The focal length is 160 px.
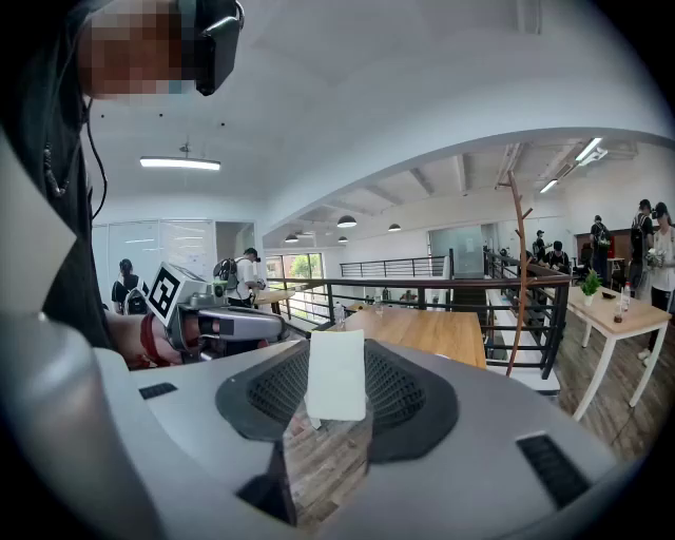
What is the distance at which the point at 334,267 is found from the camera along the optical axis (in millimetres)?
7436

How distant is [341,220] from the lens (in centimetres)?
359.8

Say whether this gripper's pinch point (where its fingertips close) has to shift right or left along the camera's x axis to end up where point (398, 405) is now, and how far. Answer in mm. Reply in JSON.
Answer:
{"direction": "right", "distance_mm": 39}

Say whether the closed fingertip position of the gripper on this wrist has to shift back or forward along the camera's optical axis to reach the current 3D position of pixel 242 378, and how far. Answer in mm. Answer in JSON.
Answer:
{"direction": "back", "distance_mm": 49}

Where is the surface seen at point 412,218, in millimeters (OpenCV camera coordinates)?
(2797, -1720, 5527)

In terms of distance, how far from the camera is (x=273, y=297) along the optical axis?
2275 mm

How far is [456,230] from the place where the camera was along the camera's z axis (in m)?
4.941

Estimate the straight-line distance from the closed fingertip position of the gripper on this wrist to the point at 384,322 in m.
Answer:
1.165

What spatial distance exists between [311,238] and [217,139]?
186.18 inches

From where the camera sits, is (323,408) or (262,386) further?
(323,408)

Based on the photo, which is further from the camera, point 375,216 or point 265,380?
point 375,216

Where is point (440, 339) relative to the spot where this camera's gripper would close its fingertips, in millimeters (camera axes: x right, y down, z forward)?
(600, 380, 677)

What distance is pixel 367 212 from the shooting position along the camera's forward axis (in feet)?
18.765

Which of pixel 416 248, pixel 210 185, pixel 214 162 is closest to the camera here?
pixel 214 162

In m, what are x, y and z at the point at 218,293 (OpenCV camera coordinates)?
(-0.176, 0.043, 0.201)

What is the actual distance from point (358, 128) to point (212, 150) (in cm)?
227.5

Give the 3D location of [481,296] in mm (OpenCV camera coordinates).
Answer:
(4350, 980, 3828)

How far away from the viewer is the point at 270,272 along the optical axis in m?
5.493

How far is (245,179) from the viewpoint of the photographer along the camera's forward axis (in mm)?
2800

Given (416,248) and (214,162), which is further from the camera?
(416,248)

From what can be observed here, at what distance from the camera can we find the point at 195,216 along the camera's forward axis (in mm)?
2299

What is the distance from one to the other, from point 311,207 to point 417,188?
13.342 ft

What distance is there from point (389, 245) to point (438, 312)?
17.885 feet

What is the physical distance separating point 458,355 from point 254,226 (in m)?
3.681

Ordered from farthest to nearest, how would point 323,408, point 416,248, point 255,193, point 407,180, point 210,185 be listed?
point 416,248 > point 407,180 > point 255,193 > point 210,185 > point 323,408

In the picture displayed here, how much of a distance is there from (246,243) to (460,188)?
6583mm

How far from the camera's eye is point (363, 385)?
9.6cm
